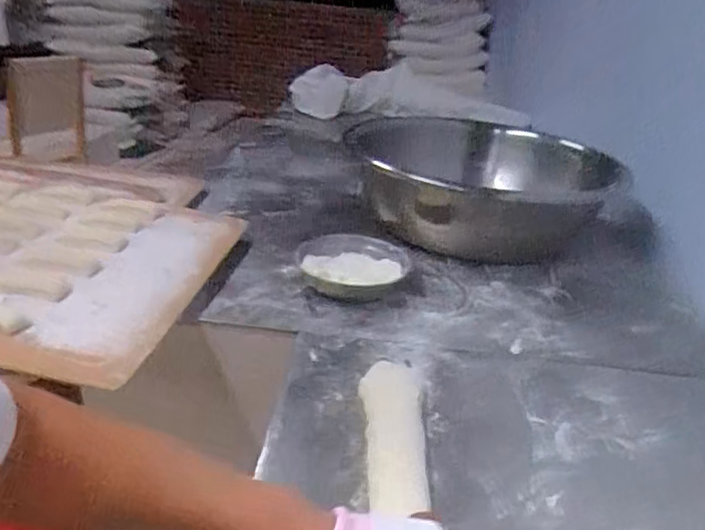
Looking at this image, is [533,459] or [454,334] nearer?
[533,459]

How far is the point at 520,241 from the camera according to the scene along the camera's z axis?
1246 millimetres

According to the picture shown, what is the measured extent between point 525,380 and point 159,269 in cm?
67.2

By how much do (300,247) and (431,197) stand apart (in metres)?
0.314

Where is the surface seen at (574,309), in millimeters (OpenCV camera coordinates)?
(438, 87, 1101)

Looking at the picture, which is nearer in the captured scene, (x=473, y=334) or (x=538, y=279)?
(x=473, y=334)

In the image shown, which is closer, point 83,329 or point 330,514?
point 330,514

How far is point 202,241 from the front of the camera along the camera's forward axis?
1158mm

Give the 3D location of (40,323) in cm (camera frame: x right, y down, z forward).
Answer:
(-49.9, 9.3, 89.4)

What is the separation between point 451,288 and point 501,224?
243 millimetres

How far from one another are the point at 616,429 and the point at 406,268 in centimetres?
45.5

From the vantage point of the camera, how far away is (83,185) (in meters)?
1.367

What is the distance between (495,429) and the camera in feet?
2.534

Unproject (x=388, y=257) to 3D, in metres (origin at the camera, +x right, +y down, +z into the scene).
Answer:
(0.074, -0.016, 1.144)

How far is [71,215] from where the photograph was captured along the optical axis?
1202 mm

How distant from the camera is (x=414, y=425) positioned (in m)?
0.755

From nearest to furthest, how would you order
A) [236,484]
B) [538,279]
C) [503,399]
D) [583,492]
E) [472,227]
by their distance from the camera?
1. [236,484]
2. [583,492]
3. [503,399]
4. [538,279]
5. [472,227]

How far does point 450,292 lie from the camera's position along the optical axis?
1.102 meters

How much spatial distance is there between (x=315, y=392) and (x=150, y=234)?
53.1 centimetres

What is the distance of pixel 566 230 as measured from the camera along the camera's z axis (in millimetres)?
1203

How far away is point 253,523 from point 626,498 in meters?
0.511

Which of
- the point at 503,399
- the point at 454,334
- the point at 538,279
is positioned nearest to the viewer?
the point at 503,399

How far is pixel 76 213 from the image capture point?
1.201 m
